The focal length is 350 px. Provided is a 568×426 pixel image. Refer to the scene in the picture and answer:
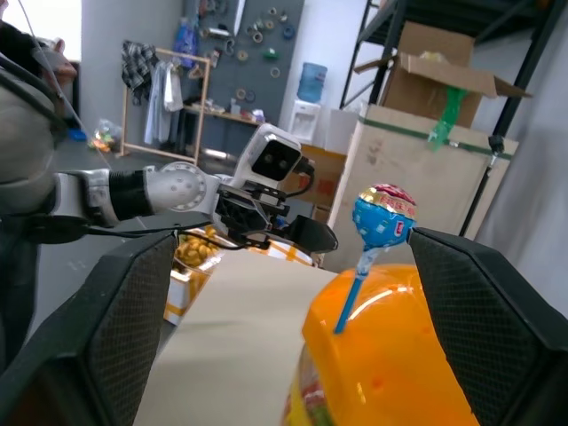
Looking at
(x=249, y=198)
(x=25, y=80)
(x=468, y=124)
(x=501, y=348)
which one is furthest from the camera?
(x=468, y=124)

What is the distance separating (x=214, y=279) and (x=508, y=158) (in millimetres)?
917

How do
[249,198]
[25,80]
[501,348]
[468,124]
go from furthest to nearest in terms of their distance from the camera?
1. [468,124]
2. [249,198]
3. [25,80]
4. [501,348]

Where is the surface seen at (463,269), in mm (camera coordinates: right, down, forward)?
(40, 12, 75)

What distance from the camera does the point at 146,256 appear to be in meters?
0.079

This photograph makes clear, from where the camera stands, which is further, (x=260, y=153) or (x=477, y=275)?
(x=260, y=153)

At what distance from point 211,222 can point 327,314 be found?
233 millimetres

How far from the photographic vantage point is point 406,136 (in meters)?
0.999

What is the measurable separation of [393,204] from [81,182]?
0.331 metres

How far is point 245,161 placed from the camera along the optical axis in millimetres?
374

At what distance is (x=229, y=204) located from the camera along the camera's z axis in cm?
36.8

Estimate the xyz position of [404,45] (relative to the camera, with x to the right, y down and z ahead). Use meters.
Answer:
(0.419, -0.557, 1.150)

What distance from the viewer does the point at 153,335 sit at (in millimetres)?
79

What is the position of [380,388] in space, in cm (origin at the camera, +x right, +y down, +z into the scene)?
(4.2, 7.2, 14.2)

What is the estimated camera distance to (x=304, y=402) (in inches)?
7.01

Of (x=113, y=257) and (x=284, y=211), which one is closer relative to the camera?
(x=113, y=257)

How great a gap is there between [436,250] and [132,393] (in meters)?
0.077

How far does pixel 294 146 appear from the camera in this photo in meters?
0.355

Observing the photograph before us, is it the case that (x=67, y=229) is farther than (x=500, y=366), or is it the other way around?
(x=67, y=229)

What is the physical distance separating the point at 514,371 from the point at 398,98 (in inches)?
40.45

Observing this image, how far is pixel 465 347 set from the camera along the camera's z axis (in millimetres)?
74

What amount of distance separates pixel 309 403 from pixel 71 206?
295 mm

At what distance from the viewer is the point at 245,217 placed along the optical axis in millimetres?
363
